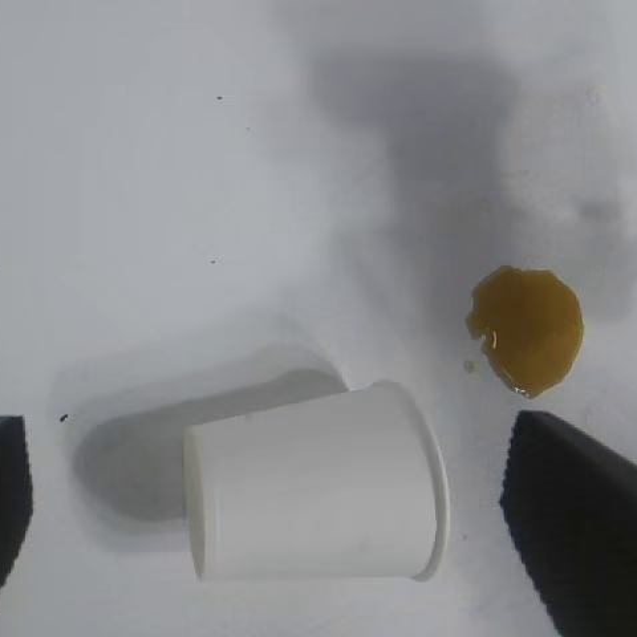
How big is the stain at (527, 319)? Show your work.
Real span ~ 6.1 cm
Endpoints: (495, 270), (564, 377)
Span in the image = sqrt((564 - 495)**2 + (377 - 270)**2) = 127 px
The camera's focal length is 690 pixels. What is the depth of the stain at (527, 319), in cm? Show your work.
Distance = focal length * real span / span in the image = 690 * 6.1 / 127 = 33.1 cm
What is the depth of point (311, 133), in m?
0.272
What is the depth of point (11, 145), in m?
0.228
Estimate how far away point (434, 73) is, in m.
0.294
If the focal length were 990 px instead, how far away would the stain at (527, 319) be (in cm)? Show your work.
Distance = focal length * real span / span in the image = 990 * 6.1 / 127 = 47.6 cm
